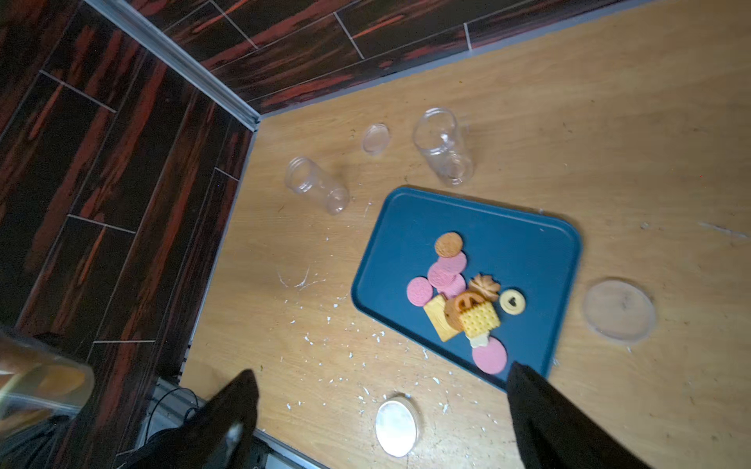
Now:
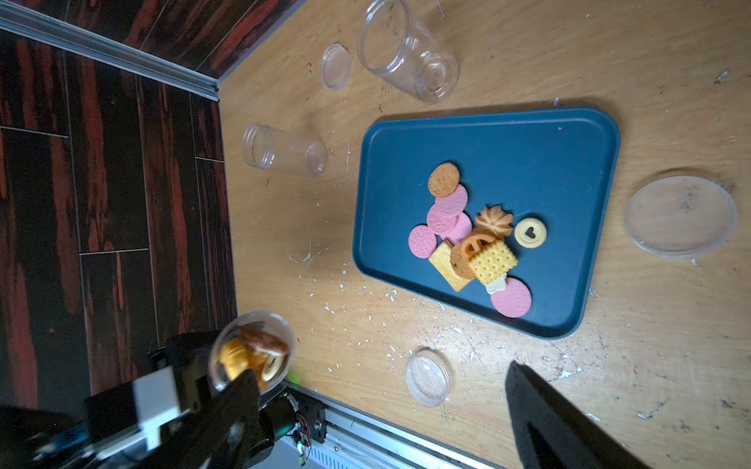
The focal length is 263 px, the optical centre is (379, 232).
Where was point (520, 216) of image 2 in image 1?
[506, 287]
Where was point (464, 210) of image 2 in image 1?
[461, 272]
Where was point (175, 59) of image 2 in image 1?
[234, 88]
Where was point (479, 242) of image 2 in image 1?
[471, 300]
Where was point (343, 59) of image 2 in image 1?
[383, 136]
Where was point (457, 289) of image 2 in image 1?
[443, 339]
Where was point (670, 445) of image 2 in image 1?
out of view
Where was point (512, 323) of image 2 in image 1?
[488, 378]
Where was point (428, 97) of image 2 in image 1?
[447, 181]
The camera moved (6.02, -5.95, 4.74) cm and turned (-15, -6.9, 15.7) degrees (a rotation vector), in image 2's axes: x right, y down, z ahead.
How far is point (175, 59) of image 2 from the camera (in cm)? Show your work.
In image 1: (234, 88)
Lens distortion: small, but non-square pixels can throw off triangulation
Depth by eye ≈ 65.2 cm
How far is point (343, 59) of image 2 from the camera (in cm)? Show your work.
In image 1: (383, 136)
Lens distortion: small, but non-square pixels can throw off triangulation
Depth by eye ≈ 44.0 cm
